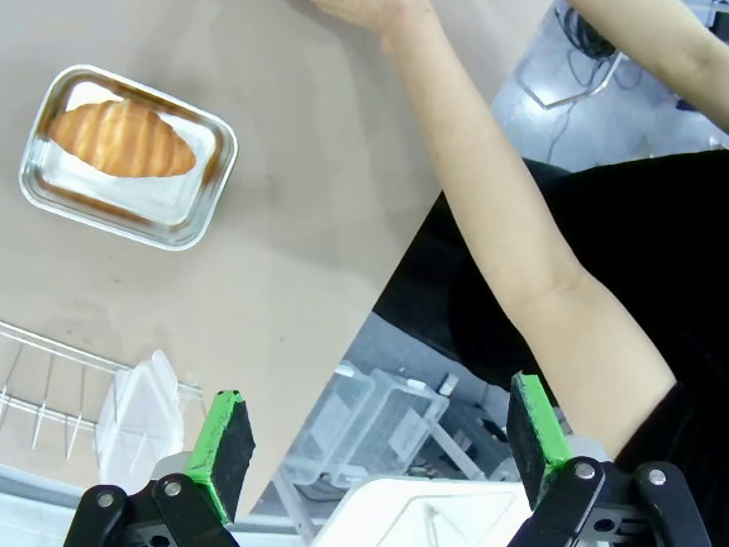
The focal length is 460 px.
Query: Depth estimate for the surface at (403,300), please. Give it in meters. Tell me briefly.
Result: In this image, the depth of the surface at (403,300) is roughly 0.727 m.
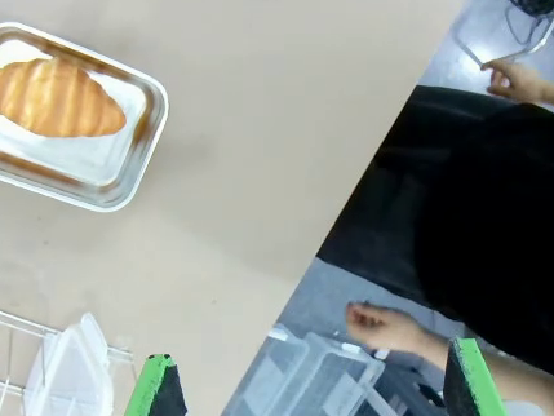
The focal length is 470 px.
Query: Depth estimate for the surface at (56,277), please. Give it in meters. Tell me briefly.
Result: In this image, the depth of the surface at (56,277) is roughly 0.456 m.
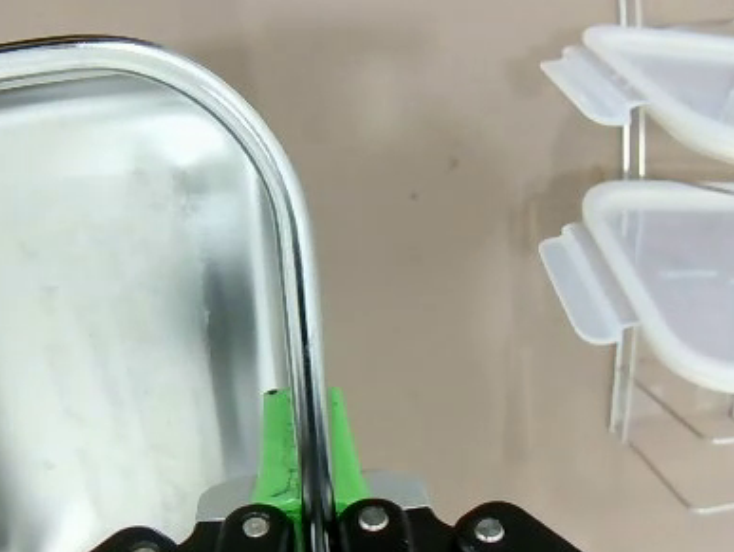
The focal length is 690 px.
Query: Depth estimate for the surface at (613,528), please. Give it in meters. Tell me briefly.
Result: In this image, the depth of the surface at (613,528) is roughly 0.407 m.
